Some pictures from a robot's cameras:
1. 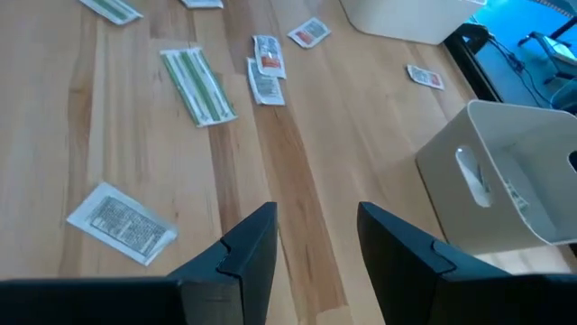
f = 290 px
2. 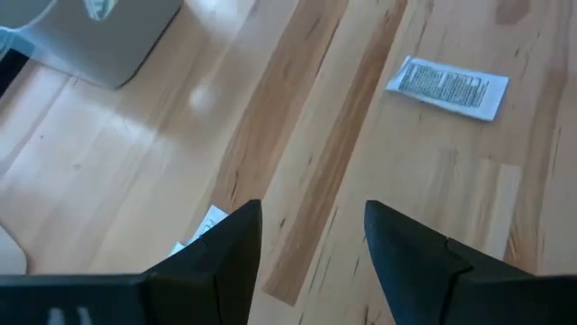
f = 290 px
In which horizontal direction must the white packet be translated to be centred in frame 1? Right
